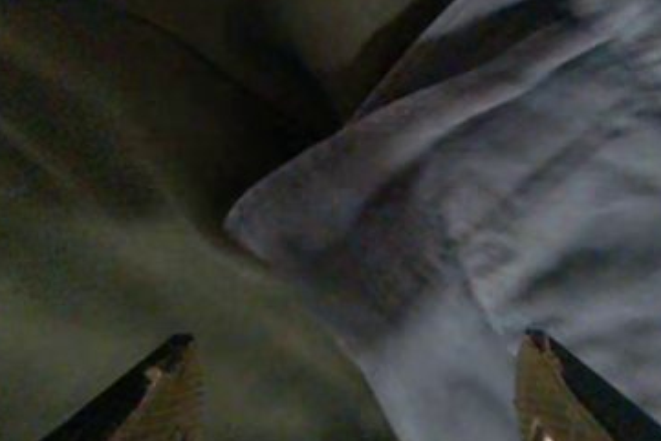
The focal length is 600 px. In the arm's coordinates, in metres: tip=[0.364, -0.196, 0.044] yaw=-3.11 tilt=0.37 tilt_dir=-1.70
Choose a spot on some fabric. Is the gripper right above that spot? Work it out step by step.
Fabric: at (630, 172)
Going straight down, the gripper lands at: (345, 312)
Error right in the picture ≈ 0.063 m
Error up in the picture ≈ 0.031 m
Picture right, in the arm's axes = (cos(yaw), sin(yaw)) = (cos(-3.11), sin(-3.11)) = (-1.000, -0.032)
Picture up, in the arm's axes = (-sin(yaw), cos(yaw)) = (0.032, -1.000)
Move = error right × picture right + error up × picture up = 0.063 × (-1.000, -0.032) + 0.031 × (0.032, -1.000) = (-0.062, -0.033) m
Goal = tip + move = (0.364, -0.196) + (-0.062, -0.033) = (0.302, -0.229) m
Distance to move = √((-0.062)² + (-0.033)²) = 0.070 m
Lined up (within 0.02 m)? 0.070 ≥ 0.02, so no
